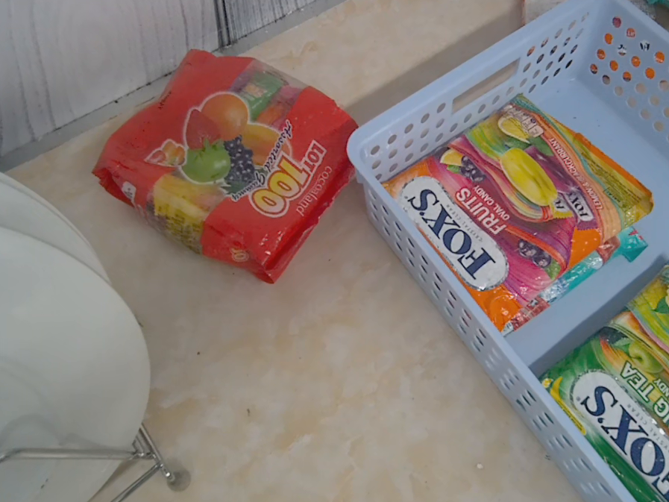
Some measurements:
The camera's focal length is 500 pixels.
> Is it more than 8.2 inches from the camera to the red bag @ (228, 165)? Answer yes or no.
Yes.
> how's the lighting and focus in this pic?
soft and a bit dim, slightly blurry
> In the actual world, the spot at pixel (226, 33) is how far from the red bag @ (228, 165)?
Looks like 7.3 inches.
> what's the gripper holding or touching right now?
nothing that i can see
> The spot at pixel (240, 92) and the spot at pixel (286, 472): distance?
approx 9.9 inches
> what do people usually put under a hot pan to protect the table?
a trivet or heat mat
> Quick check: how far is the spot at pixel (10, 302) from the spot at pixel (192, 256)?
Around 6.8 inches, point to point.
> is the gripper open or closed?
can't tell, the gripper's jaws aren't visible in the photo.
